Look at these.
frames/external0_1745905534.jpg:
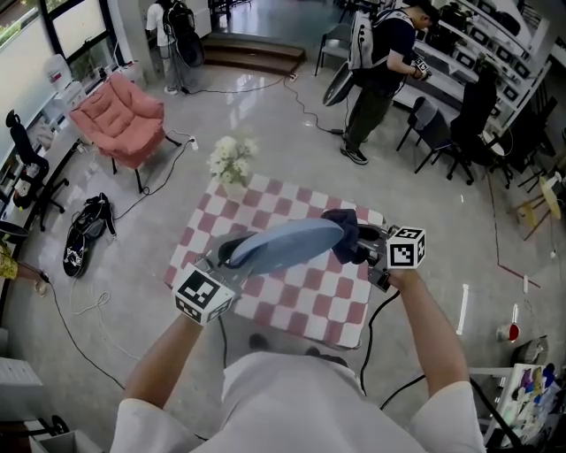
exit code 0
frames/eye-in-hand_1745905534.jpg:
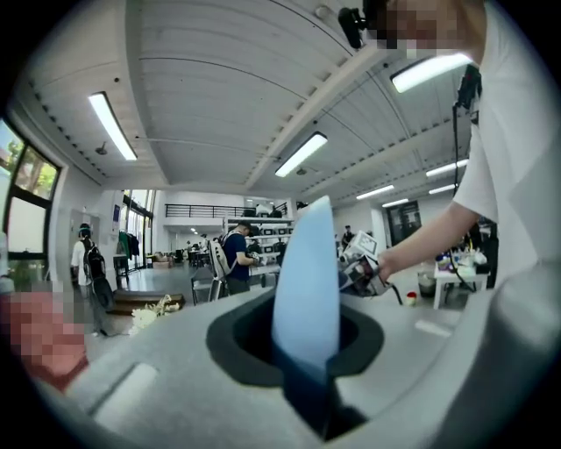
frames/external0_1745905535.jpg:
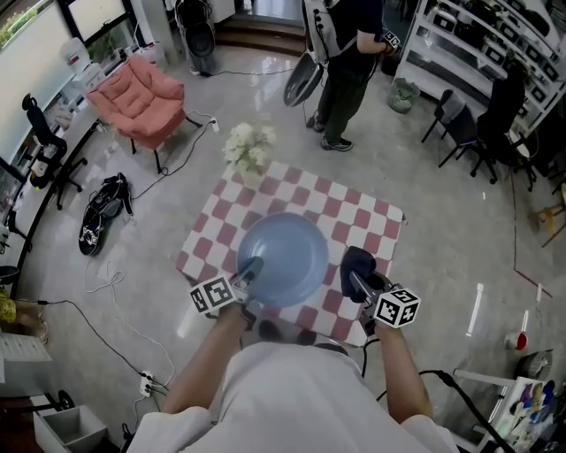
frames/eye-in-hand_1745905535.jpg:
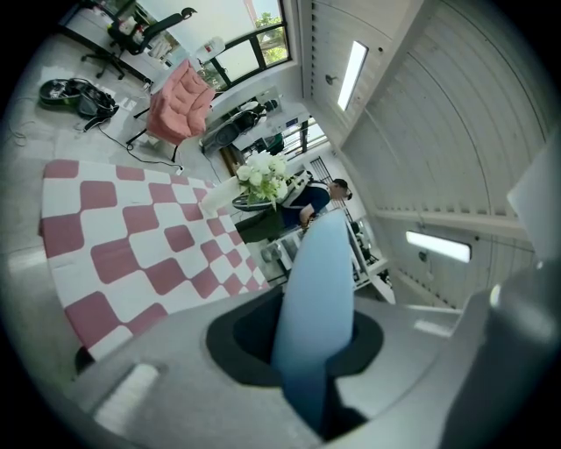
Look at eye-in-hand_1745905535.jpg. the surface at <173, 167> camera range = 4.0ft.
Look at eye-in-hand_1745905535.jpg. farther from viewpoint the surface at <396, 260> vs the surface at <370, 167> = The surface at <396, 260>.
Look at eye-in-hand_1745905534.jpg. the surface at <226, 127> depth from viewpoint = 5.3ft.
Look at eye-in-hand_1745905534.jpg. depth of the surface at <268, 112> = 4.9ft.
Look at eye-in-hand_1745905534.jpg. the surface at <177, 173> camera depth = 7.6ft.
